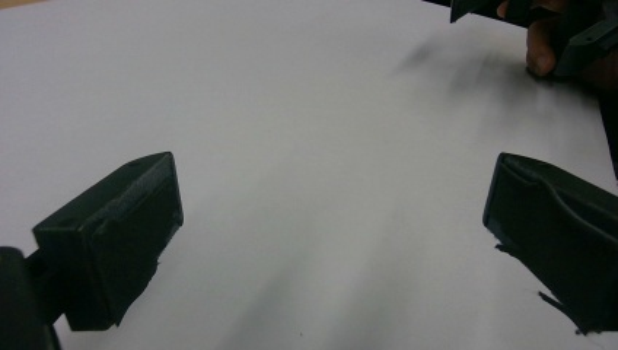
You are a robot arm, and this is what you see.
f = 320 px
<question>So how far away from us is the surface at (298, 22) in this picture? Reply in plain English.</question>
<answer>35.6 centimeters.</answer>
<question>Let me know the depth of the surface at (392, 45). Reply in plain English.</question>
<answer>The camera is 33.8 centimeters from the surface at (392, 45).</answer>
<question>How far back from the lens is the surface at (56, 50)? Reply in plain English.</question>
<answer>25.3 centimeters or so.</answer>
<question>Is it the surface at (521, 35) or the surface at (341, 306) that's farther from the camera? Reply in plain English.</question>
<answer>The surface at (521, 35) is further.</answer>
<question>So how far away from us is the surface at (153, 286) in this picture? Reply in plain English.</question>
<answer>It's about 12.7 centimeters away.</answer>
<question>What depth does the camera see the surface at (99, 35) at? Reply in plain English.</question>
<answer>Looks like 28.0 centimeters.</answer>
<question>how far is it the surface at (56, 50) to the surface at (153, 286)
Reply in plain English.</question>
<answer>Roughly 23.8 centimeters.</answer>
